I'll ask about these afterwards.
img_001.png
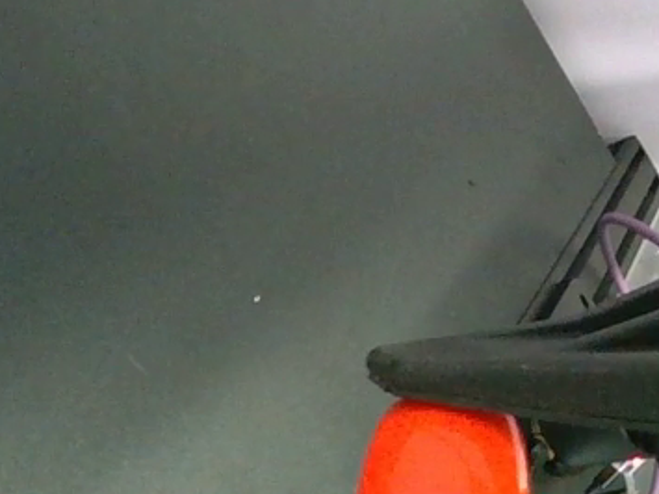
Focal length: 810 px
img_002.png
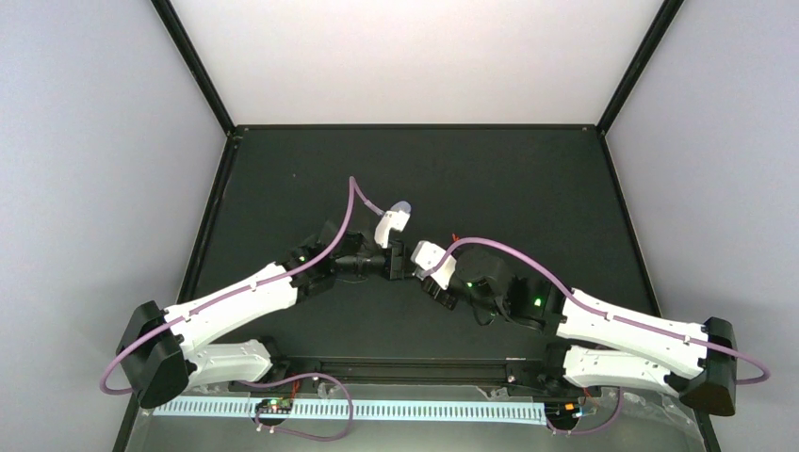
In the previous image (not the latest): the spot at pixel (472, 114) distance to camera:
20.1 inches
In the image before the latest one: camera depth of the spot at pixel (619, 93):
25.3 inches
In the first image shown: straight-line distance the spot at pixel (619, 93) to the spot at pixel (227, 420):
18.1 inches
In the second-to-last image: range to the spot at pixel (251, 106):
15.3 inches
